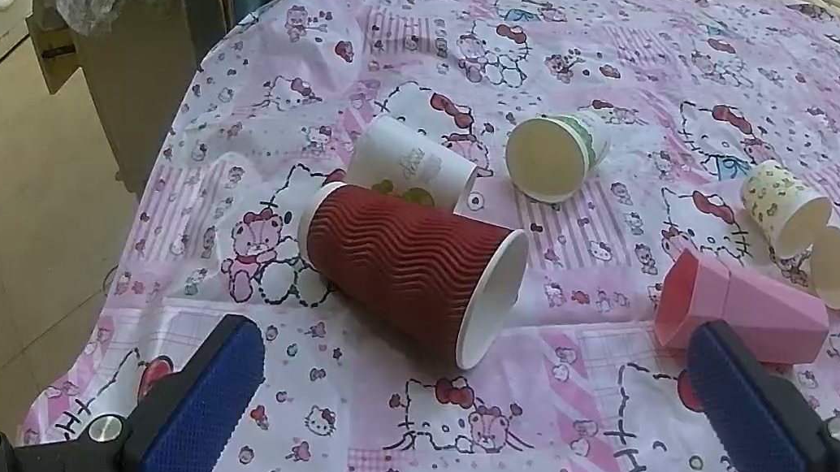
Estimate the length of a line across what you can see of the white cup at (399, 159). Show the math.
True size ≈ 8.5 cm
Edge pixels: (355, 146), (471, 180)
Size in the image = √((471 − 355)² + (180 − 146)²) = 121 px
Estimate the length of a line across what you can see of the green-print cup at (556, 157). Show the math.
True size ≈ 7.3 cm
Edge pixels: (556, 115), (556, 204)
Size in the image = 204 − 115 = 89 px
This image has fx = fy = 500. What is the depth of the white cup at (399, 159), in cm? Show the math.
Distance = focal length × true size ÷ size in the image = 500 × 8.5 ÷ 121 = 35.1 cm
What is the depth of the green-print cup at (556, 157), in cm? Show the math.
Distance = focal length × true size ÷ size in the image = 500 × 7.3 ÷ 89 = 41.0 cm
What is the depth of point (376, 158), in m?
0.345
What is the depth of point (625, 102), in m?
0.546
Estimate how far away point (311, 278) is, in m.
0.311
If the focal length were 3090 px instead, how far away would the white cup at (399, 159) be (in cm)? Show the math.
Distance = focal length × true size ÷ size in the image = 3090 × 8.5 ÷ 121 = 217.1 cm
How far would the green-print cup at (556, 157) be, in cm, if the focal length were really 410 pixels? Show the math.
Distance = focal length × true size ÷ size in the image = 410 × 7.3 ÷ 89 = 33.6 cm
